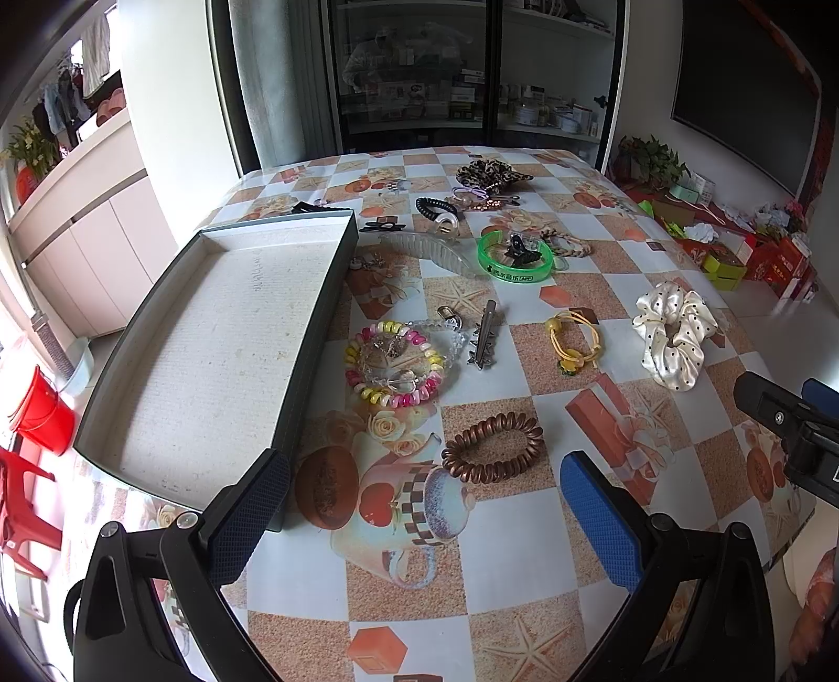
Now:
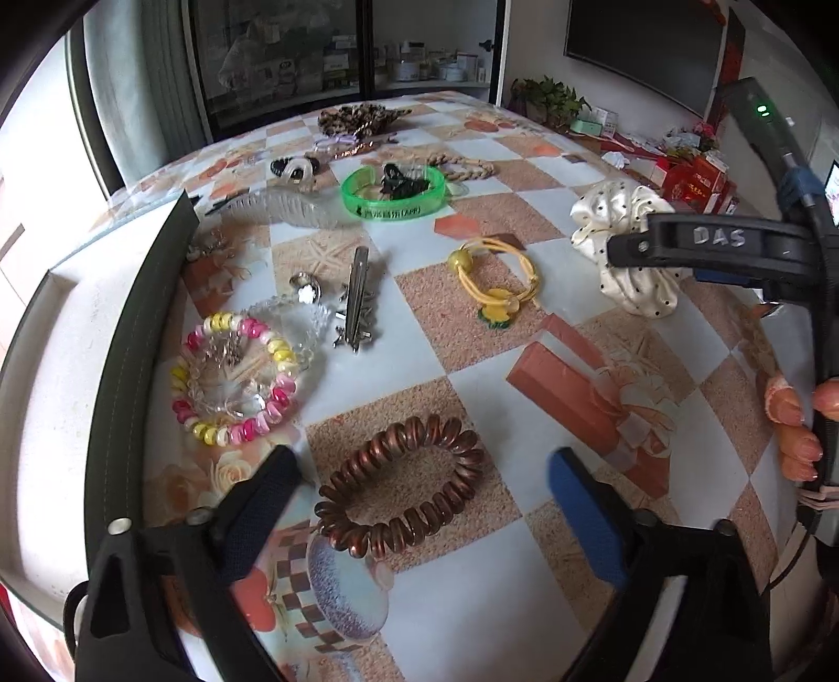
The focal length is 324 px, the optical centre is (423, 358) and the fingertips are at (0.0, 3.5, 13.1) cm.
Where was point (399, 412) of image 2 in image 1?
[500, 410]
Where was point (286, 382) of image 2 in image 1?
[436, 377]
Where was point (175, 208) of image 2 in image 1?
[348, 226]
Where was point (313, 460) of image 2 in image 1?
[442, 427]
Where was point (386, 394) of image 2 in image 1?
[494, 399]
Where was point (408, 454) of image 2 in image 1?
[502, 433]
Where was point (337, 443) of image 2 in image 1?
[459, 420]
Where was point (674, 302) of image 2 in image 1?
[692, 383]
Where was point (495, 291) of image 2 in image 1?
[571, 351]
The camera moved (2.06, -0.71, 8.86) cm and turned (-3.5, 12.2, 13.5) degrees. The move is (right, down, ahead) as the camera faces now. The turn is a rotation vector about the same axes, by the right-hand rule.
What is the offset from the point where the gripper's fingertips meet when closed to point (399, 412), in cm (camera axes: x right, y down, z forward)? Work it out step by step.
Match in image 1: (500, 410)
Lens distortion: too large to triangulate
Depth by eye ~ 12.8 cm
Right of the camera = (x - centre x) * depth / focal length = (399 - 423) * 12.8 / 324 = -0.9 cm
Down from the camera = (y - centre y) * depth / focal length = (412 - 358) * 12.8 / 324 = 2.1 cm
Offset = (right, down, depth) - fingertips = (-0.9, 2.1, 12.8) - (0.0, 3.5, 13.1) = (-0.9, -1.4, -0.3) cm
Would closing now pinch that exact spot? maybe
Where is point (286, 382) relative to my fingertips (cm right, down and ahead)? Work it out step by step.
Match in image 1: (436, 377)
Lens distortion: too large to triangulate
Depth by eye ~ 12.2 cm
Right of the camera ~ -5.5 cm
Down from the camera ~ 1.0 cm
Offset = (right, down, depth) - fingertips = (-5.5, 1.0, 12.2) - (0.0, 3.5, 13.1) = (-5.5, -2.5, -0.9) cm
Would closing now pinch that exact spot? no
